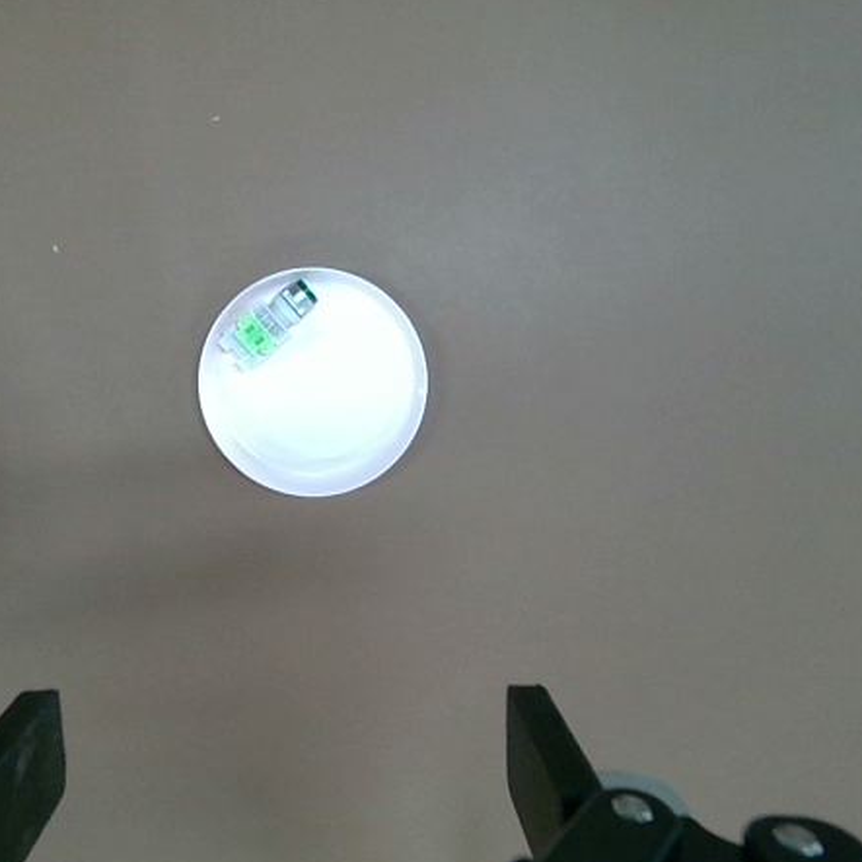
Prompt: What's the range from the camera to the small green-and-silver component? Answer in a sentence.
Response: The small green-and-silver component appears at a camera distance of 591mm.

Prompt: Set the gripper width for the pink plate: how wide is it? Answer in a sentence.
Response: The breadth of the pink plate is about 185mm.

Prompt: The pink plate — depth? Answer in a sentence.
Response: The camera is separated from the pink plate by 623mm.

